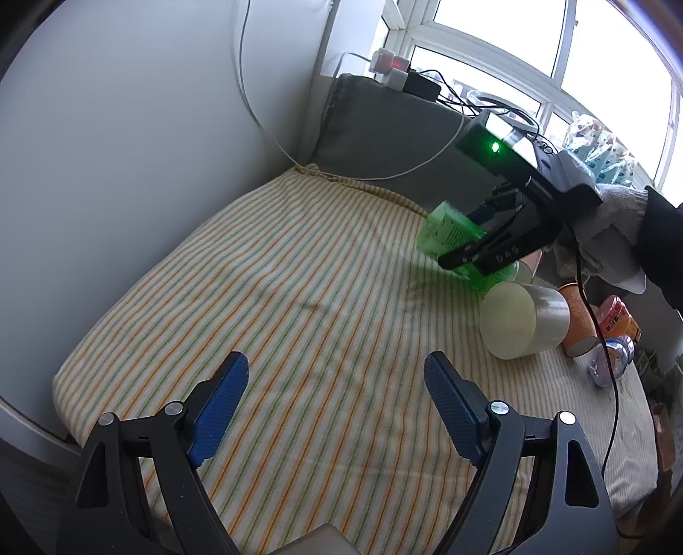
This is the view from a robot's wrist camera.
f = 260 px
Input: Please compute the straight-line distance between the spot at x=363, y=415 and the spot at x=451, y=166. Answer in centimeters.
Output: 41.2 centimeters
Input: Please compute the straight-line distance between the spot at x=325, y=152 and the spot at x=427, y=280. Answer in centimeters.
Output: 31.9 centimeters
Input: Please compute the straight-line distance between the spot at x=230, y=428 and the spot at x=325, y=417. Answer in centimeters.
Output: 5.8 centimeters
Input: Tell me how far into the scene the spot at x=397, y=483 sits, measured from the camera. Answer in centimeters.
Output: 12.0 centimeters
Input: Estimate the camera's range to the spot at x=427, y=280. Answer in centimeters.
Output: 28.0 centimeters
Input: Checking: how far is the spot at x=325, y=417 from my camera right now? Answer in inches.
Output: 5.8 inches
